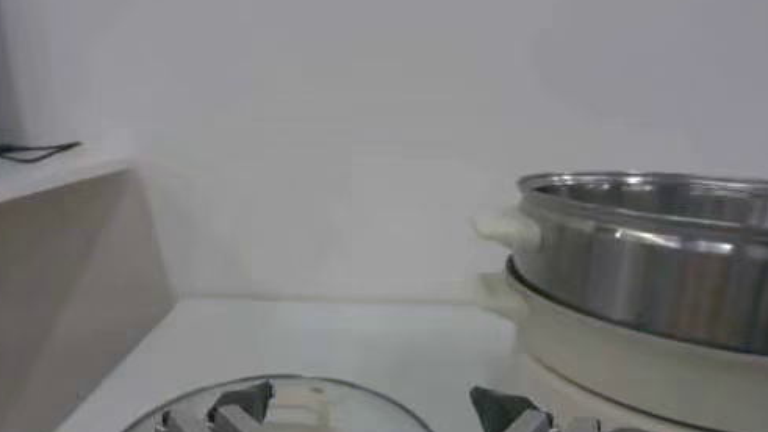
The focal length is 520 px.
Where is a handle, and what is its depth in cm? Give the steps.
Location: (510, 229)
Edge pixels: (476, 231), (539, 227)
Span in the image = √((539 - 476)² + (231 - 227)²) = 63 px
Real span ≈ 4.5 cm
Distance = focal length × real span / span in the image = 520 × 4.5 / 63 = 37.1 cm
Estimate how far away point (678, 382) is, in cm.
31.4
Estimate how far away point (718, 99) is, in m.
0.69
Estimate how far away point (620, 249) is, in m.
0.32
